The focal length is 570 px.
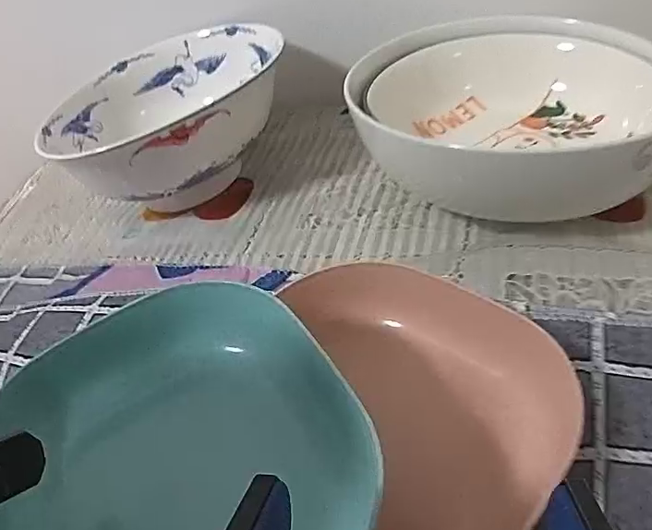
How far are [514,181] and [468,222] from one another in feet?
0.225

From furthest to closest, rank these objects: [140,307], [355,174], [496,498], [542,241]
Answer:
[355,174], [542,241], [140,307], [496,498]

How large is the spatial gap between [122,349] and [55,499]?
0.065 m

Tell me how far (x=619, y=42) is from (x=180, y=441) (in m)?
0.342

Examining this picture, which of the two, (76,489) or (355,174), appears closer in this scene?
(76,489)

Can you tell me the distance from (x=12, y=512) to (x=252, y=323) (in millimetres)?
117

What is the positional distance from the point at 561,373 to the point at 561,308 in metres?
0.057

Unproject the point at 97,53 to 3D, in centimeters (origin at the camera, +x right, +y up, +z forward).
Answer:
(-21.3, 19.7, 46.9)

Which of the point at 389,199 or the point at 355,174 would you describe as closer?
the point at 389,199

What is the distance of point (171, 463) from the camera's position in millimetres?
190

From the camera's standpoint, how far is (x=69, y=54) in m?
0.475

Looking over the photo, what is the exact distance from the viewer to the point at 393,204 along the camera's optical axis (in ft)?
1.085

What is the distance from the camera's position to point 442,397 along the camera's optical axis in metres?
0.211

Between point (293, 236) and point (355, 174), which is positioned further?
point (355, 174)

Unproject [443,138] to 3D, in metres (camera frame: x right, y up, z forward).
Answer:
(0.072, 0.081, 0.348)

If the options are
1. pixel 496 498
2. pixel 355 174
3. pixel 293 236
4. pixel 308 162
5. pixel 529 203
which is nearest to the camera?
pixel 496 498

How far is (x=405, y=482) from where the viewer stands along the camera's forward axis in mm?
190

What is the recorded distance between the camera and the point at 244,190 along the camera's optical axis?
0.383m

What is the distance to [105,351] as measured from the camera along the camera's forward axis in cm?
21.6

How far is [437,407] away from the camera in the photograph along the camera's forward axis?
8.22 inches

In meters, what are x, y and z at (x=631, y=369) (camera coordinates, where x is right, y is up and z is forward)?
(0.124, -0.041, 0.205)

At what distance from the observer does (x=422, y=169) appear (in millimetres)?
262

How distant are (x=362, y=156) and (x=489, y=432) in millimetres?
232
